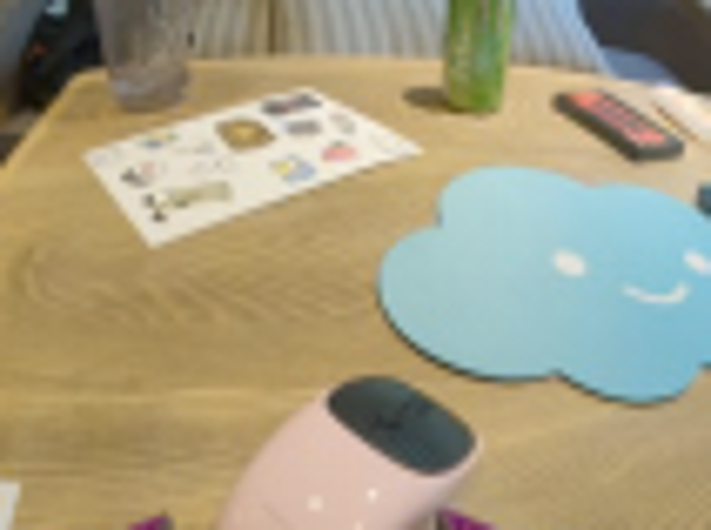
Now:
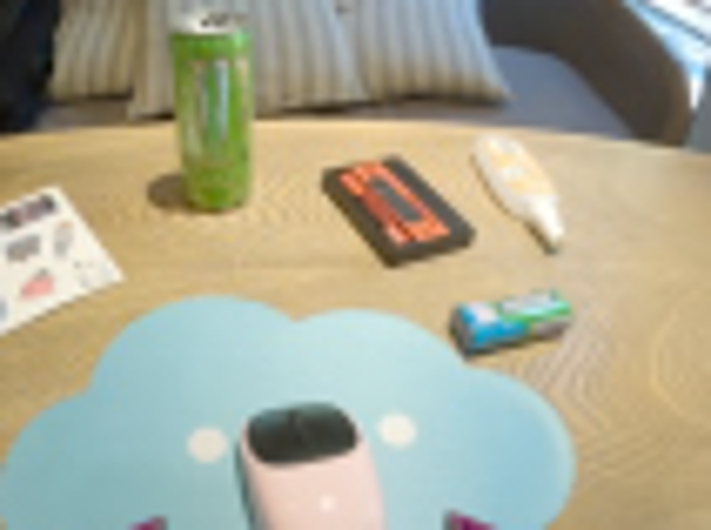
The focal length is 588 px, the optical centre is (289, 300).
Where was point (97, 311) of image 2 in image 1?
[413, 172]
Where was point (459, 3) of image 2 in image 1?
[565, 4]
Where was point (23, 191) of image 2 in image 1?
[273, 91]
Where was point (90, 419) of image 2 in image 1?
[452, 245]
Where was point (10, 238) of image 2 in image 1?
[283, 120]
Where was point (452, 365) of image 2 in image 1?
[710, 226]
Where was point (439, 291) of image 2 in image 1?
[677, 181]
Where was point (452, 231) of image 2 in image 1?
[670, 142]
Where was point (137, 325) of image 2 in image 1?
[457, 182]
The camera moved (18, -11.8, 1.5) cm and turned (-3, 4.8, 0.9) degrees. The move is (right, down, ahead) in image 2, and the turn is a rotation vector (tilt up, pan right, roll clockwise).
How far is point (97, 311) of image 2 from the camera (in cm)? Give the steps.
Same point in image 1: (413, 172)
Lens distortion: too large to triangulate
Depth by eye ≈ 38.4 cm
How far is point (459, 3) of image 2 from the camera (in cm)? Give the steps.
Same point in image 1: (565, 4)
Lens distortion: too large to triangulate
Depth by eye ≈ 123.7 cm
